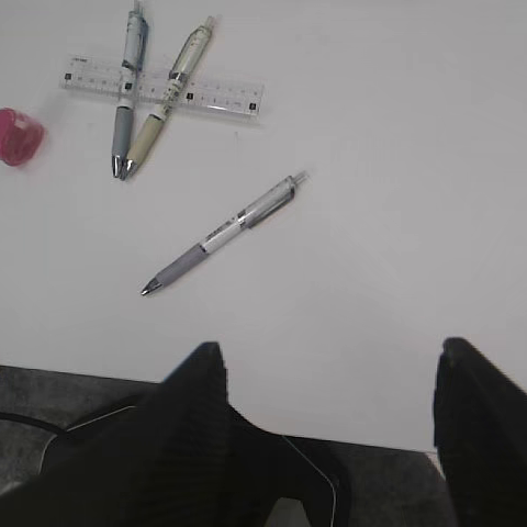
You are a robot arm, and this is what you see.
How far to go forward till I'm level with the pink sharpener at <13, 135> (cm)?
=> around 30.8 cm
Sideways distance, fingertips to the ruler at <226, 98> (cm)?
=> 7.1 cm to the left
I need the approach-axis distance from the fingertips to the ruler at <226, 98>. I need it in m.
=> around 0.328 m
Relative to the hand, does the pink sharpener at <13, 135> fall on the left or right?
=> left
